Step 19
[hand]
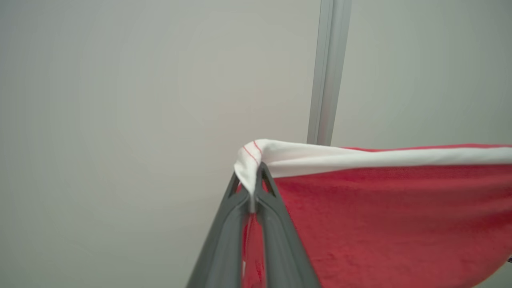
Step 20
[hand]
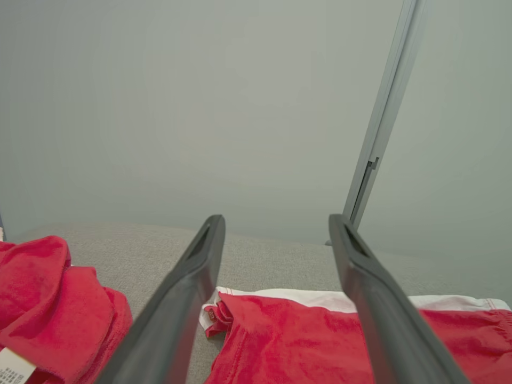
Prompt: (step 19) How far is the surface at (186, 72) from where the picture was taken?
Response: 28.6cm.

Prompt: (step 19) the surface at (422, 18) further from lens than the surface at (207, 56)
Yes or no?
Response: Yes.

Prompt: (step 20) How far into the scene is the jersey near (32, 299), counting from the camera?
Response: 22.5cm.

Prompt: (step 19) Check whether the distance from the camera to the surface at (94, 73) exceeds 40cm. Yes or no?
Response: No.

